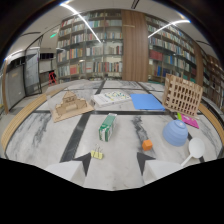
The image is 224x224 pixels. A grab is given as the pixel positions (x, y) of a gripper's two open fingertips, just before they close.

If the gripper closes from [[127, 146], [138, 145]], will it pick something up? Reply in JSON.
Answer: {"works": false, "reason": "misses"}

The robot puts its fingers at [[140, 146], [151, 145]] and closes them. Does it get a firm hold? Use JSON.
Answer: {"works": true}

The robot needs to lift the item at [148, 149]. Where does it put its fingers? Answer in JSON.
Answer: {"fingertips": [[138, 148], [153, 144]]}

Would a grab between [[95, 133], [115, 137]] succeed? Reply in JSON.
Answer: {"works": false, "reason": "off_balance"}

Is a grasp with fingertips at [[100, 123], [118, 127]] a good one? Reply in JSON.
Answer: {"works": true}

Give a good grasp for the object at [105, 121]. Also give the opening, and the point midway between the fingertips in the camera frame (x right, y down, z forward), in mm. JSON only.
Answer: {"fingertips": [[98, 126], [117, 129]], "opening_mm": 84, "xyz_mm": [-17, 66, 371]}

